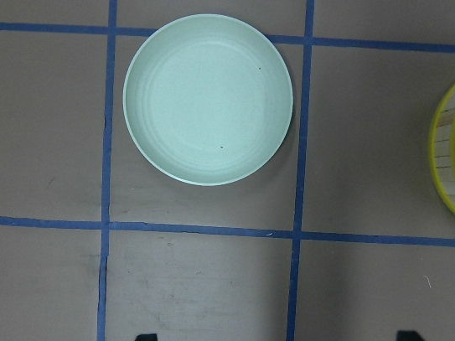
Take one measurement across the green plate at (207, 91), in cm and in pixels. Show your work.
Actual size ≈ 19.8 cm
Opposite edges: (123, 99), (292, 99)
Size in the image = 292 - 123 = 169 px
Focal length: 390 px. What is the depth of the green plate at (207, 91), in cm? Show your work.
Depth = focal length · actual size / size in the image = 390 · 19.8 / 169 = 45.7 cm
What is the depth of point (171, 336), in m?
0.495
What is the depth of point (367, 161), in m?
0.483
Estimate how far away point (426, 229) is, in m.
0.487
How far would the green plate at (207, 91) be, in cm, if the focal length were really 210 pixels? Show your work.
Depth = focal length · actual size / size in the image = 210 · 19.8 / 169 = 24.6 cm
